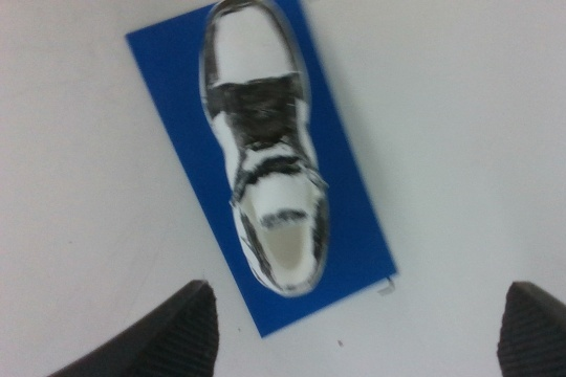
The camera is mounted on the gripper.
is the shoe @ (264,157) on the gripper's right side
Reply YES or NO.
NO
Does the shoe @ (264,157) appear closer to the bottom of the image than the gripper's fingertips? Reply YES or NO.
NO
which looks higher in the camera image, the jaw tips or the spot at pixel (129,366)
the jaw tips
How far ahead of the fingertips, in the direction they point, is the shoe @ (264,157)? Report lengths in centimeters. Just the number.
10.2
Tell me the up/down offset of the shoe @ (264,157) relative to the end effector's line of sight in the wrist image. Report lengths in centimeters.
up by 1.3
